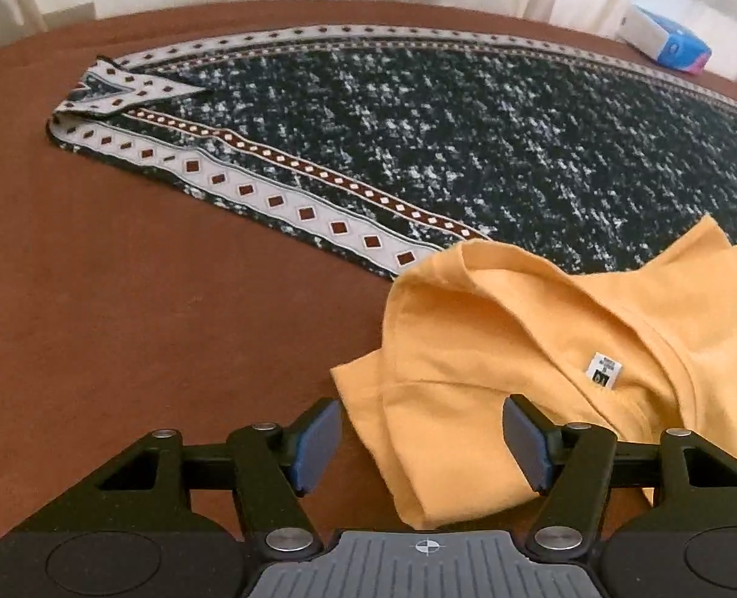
The distance from the camera to the brown table at x=100, y=310 comes out to 20.2 centimeters.
The camera sees the dark patterned cloth at x=467, y=139 at a depth of 30.2 centimeters.
The front-to-back separation from the surface at x=174, y=480 back to the crumpled yellow shirt at x=620, y=359 is 10.2 centimeters.
Along the optical axis, the surface at x=520, y=304 lies beyond the surface at x=279, y=554 by 12.9 centimeters.
In camera coordinates, the surface at x=63, y=444 has a depth of 16.6 centimeters.
Along the camera's viewing axis, the surface at x=174, y=435 is 9.6 centimeters out.
